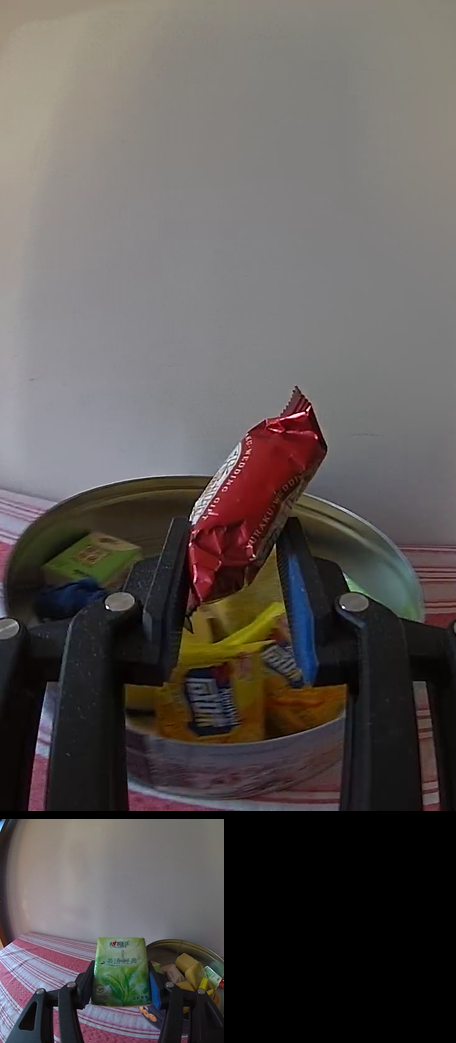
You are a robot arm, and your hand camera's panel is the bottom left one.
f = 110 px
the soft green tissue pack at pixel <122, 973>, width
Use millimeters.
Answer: 50 mm
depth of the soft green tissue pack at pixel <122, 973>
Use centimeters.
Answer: 9.4 cm
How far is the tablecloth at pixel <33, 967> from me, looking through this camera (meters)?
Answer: 0.246 m
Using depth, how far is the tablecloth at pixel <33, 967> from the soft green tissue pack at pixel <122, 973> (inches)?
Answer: 12.2 in
